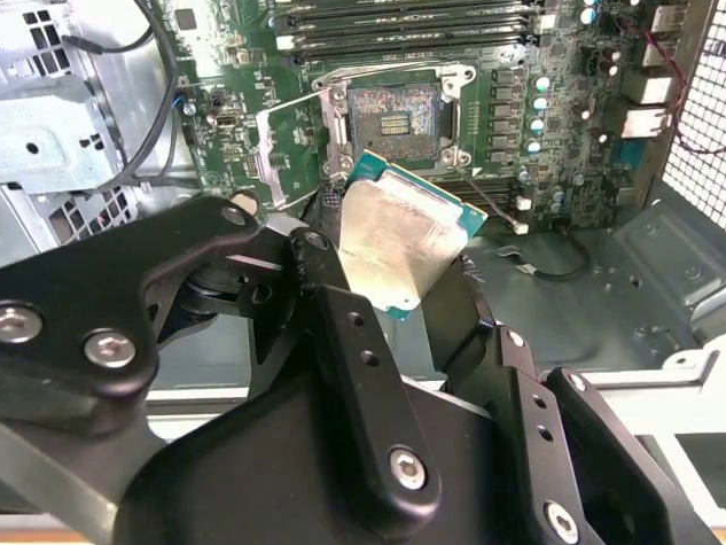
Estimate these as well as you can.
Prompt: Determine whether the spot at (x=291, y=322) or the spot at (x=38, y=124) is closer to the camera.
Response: The spot at (x=291, y=322).

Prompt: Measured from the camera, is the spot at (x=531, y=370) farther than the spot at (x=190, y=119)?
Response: No.

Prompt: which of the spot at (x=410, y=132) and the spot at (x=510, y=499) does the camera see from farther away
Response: The spot at (x=410, y=132).

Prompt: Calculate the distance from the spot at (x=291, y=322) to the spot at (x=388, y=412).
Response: 0.035 m.

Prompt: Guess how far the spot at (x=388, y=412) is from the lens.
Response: 0.069 m.

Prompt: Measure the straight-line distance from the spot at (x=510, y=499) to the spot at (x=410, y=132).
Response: 0.265 m.

